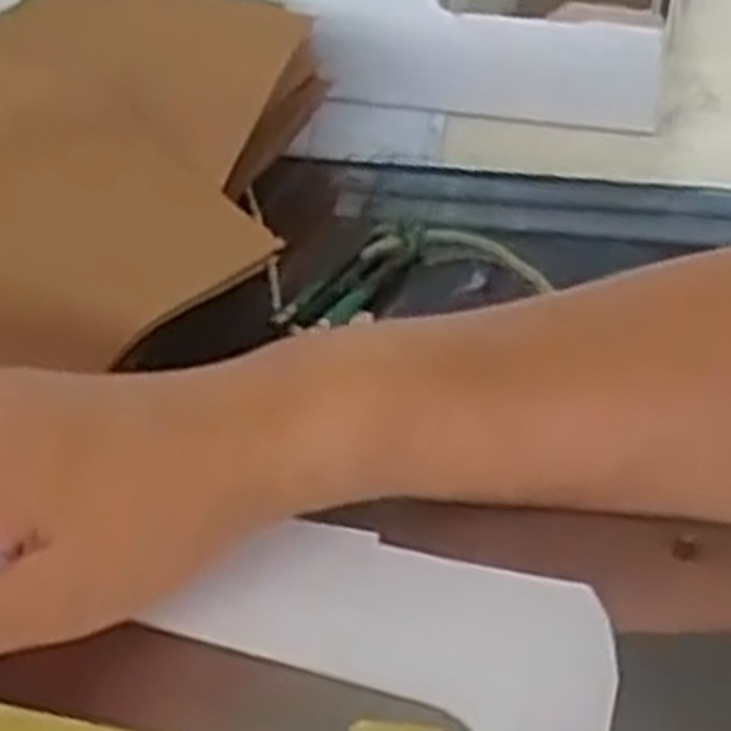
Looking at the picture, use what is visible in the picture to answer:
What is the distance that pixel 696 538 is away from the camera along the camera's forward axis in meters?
0.395

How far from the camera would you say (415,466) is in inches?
14.55

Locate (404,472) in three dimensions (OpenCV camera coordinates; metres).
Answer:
(0.011, 0.028, 0.370)

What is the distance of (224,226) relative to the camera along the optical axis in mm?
440

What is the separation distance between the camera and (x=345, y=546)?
405 mm

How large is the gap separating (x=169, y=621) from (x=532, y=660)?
0.336ft

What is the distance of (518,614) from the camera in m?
0.382

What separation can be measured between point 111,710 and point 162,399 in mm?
85

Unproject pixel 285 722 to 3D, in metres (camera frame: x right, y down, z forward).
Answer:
(-0.021, 0.093, 0.367)

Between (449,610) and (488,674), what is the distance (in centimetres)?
2.2

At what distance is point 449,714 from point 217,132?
214 millimetres

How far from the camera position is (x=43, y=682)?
0.379m

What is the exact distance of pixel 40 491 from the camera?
339 millimetres

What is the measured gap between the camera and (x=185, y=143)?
1.519ft

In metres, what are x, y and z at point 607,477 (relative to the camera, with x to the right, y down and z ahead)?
(0.067, 0.030, 0.375)

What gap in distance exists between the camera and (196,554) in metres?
0.355

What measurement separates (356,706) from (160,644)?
0.198 ft

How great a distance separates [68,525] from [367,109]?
0.955ft
